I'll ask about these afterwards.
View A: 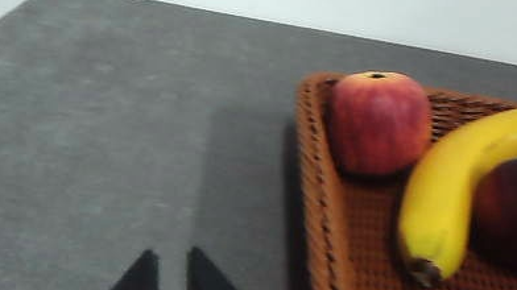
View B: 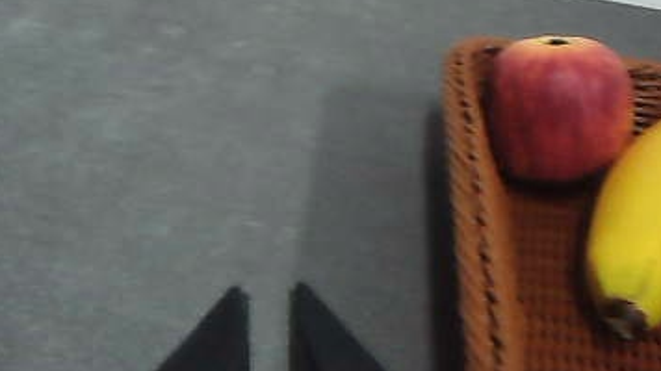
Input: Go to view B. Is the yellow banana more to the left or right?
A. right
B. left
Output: A.
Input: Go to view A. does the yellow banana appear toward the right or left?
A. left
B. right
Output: B.
